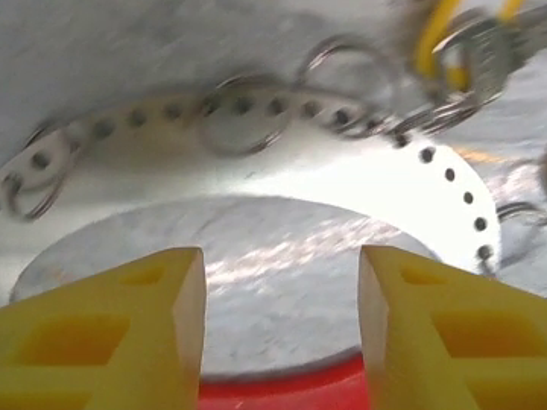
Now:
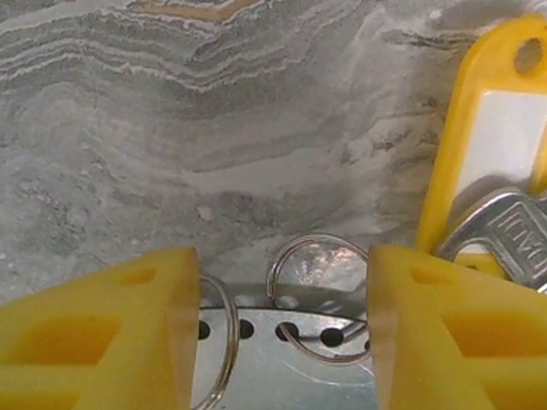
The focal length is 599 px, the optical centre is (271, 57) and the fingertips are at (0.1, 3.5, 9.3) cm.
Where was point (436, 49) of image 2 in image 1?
out of view
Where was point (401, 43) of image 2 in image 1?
out of view
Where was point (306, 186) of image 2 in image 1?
[360, 17]
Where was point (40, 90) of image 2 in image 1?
out of view
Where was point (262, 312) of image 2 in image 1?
[295, 93]
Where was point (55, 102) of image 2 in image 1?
out of view
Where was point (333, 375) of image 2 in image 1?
[339, 151]
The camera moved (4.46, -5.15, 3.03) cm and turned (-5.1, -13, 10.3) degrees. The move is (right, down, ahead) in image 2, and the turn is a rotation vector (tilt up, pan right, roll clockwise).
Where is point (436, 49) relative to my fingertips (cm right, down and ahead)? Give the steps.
In image 1: out of view, so can't triangulate
Estimated depth ≈ 9.8 cm
Right of the camera = (x − centre x) × depth / focal length = (436 − 271) × 9.8 / 599 = 2.7 cm
Down from the camera = (y − centre y) × depth / focal length = (49 − 57) × 9.8 / 599 = -0.1 cm
From the fingertips = (right, down, depth) − fingertips = (2.7, -0.1, 9.8) − (0.1, 3.5, 9.3) = (2.6, -3.6, 0.5) cm
Would closing now pinch that exact spot? no
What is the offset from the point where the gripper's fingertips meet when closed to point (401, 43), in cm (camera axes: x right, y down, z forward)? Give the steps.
In image 1: out of view, so can't triangulate
Estimated depth ≈ 9.9 cm
Right of the camera = (x − centre x) × depth / focal length = (401 − 271) × 9.9 / 599 = 2.1 cm
Down from the camera = (y − centre y) × depth / focal length = (43 − 57) × 9.9 / 599 = -0.2 cm
From the fingertips = (right, down, depth) − fingertips = (2.1, -0.2, 9.9) − (0.1, 3.5, 9.3) = (2.0, -3.7, 0.6) cm
Would closing now pinch that exact spot? no
